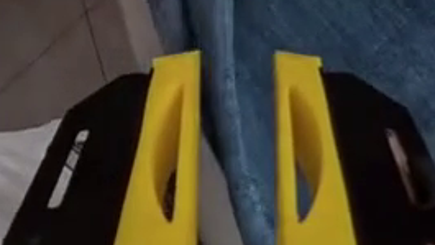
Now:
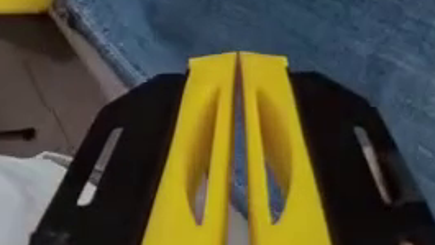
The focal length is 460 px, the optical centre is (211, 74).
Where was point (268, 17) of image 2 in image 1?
[320, 6]
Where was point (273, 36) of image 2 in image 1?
[320, 31]
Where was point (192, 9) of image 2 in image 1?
out of view
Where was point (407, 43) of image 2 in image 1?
out of view
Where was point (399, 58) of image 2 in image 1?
out of view
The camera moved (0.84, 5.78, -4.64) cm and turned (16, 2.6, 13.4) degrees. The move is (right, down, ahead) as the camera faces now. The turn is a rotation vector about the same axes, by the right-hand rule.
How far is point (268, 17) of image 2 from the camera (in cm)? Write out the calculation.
In image 1: (320, 6)
Lens distortion: small
Without the rotation = (320, 6) rotated by (-16, -2.6, -13.4) degrees = (294, 114)
Shift in y = 114 − 17 = 97 px
Pixels from centre = 114 − 74 = 40 px
Depth = (focal length × move down − pixels from centre × move ahead) ÷ shift = (460 × 5.78 − 40 × (-4.64)) ÷ 97 = (2658.8 − (-185.6)) ÷ 97 = 2844.4 ÷ 97 = 29.3 cm
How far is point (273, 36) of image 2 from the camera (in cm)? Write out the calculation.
In image 1: (320, 31)
Lens distortion: small
Without the rotation = (320, 31) rotated by (-16, -2.6, -13.4) degrees = (301, 137)
Shift in y = 137 − 36 = 101 px
Pixels from centre = 137 − 74 = 63 px
Depth = (focal length × move down − pixels from centre × move ahead) ÷ shift = (460 × 5.78 − 63 × (-4.64)) ÷ 101 = (2658.8 − (-292.32)) ÷ 101 = 2951.12 ÷ 101 = 29.2 cm
